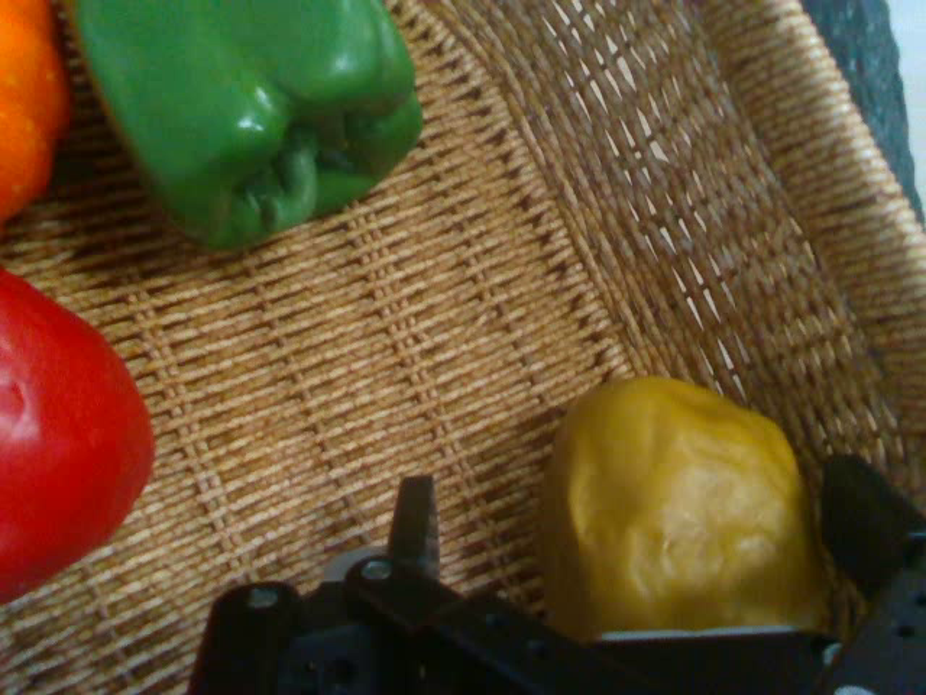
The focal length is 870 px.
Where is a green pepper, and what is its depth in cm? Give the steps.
Position in the image: (245, 107)
Edge pixels: (115, 125), (420, 125)
Size in pixels = 420 − 115 = 305 px
True size ≈ 6.7 cm
Distance from the camera = focal length × true size / size in pixels = 870 × 6.7 / 305 = 19.1 cm
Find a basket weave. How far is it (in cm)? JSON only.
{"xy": [433, 346], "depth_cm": 23.2}
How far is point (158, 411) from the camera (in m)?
0.218
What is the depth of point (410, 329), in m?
0.232
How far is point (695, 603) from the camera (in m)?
0.177
